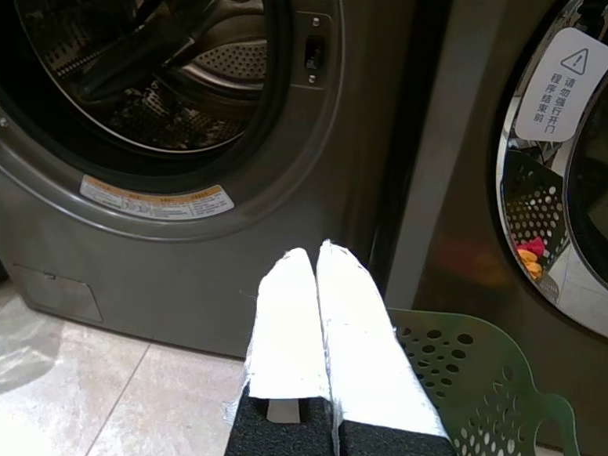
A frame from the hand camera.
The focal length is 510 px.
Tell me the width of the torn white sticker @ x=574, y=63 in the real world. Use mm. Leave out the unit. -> 54
